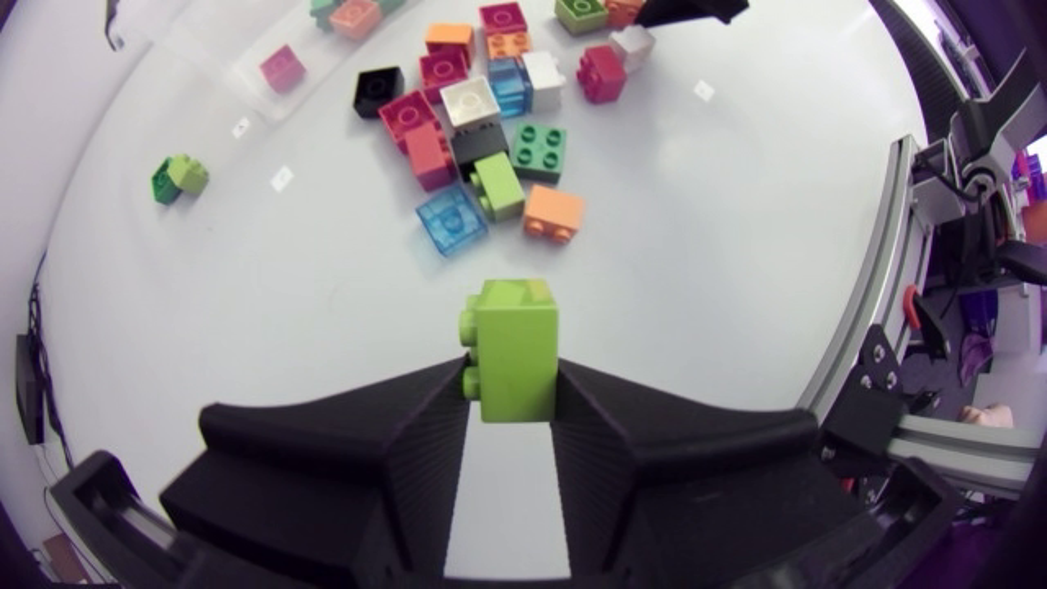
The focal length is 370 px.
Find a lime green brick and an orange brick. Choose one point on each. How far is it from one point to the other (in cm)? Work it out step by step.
Lime green brick: at (579, 13), depth ≈ 24.1 cm
Orange brick: at (553, 206), depth ≈ 20.3 cm
Gap in the image plane ≈ 17.0 cm
Depth gap = 24.1 - 20.3 = 3.8 cm
Distance = sqrt(gap in the image plane^2 + depth gap^2) = sqrt(17.0^2 + 3.8^2) = 17.4 cm
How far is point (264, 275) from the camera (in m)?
0.231
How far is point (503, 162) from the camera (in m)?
0.207
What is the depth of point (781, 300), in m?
0.226
